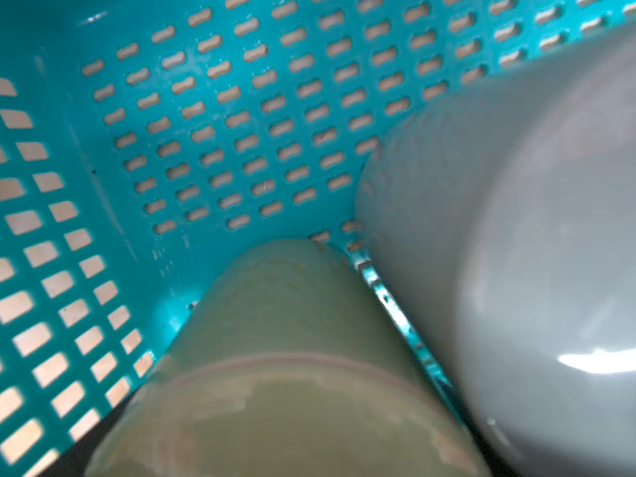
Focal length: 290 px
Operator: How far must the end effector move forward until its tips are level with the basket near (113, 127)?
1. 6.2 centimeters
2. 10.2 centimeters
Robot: 1.
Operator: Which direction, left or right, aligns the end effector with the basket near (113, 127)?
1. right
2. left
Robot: 2.
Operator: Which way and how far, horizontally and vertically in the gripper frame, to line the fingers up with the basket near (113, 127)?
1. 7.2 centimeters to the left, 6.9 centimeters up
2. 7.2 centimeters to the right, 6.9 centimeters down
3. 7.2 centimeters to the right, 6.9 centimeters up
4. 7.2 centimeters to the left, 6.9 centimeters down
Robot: 1.
